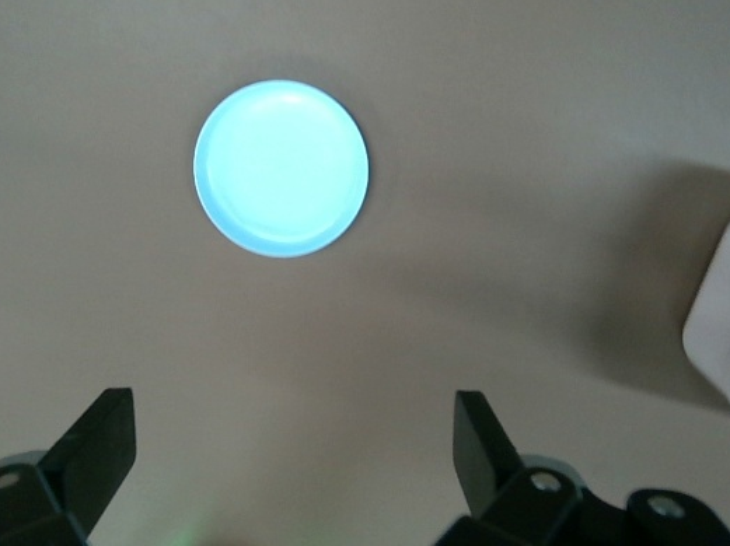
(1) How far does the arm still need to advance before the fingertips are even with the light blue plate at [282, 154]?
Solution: 0.427 m
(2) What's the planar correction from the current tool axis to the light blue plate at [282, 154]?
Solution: 0.039 m to the left, 0.091 m up
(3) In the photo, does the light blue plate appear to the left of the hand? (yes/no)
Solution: yes
